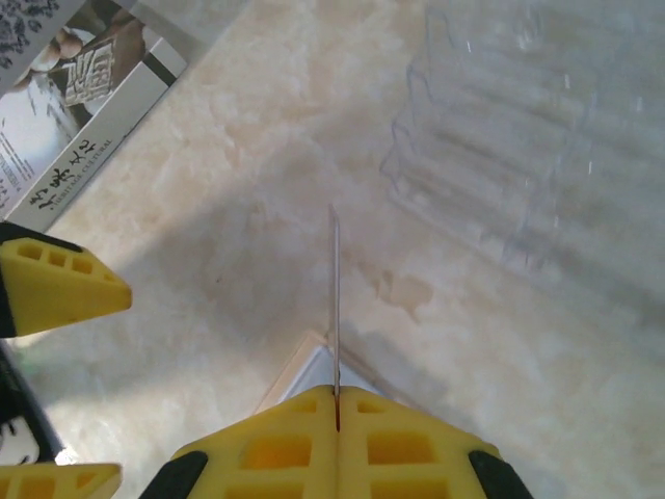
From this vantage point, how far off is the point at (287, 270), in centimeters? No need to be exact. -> 32 cm
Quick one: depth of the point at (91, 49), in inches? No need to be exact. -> 18 in
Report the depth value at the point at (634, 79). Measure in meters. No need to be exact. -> 0.27 m
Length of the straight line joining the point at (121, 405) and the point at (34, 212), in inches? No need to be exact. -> 9 in
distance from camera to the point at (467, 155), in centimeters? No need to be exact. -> 30 cm
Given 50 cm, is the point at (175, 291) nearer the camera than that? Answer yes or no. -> yes
